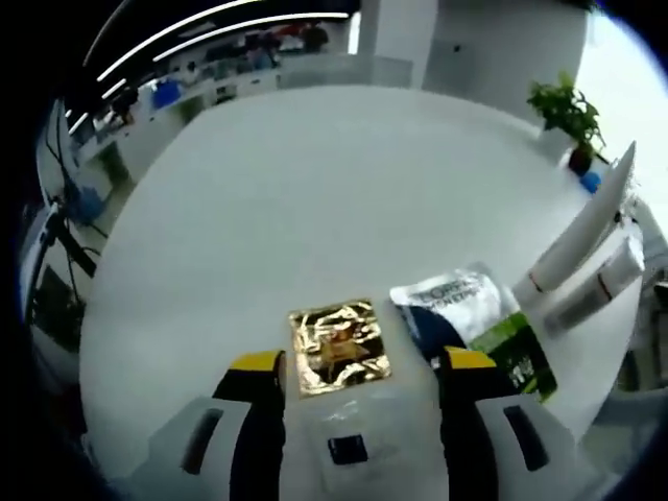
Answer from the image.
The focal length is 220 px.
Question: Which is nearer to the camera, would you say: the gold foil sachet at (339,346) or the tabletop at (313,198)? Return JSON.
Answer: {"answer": "gold foil sachet"}

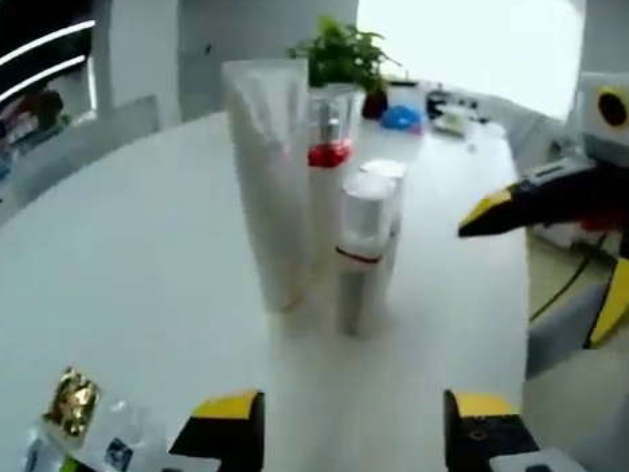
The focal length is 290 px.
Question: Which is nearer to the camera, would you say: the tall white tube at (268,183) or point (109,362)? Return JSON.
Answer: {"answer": "tall white tube at (268,183)"}

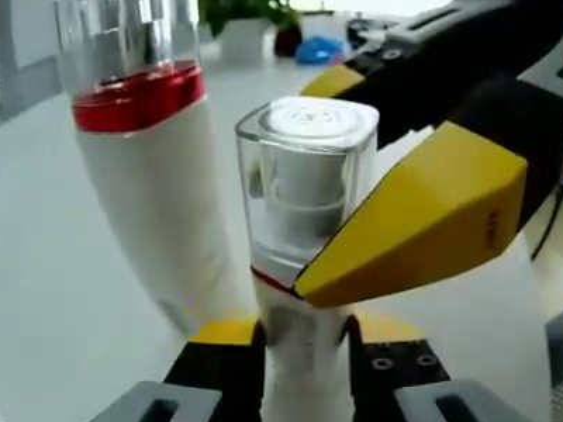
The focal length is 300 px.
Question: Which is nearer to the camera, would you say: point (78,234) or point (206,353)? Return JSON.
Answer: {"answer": "point (206,353)"}

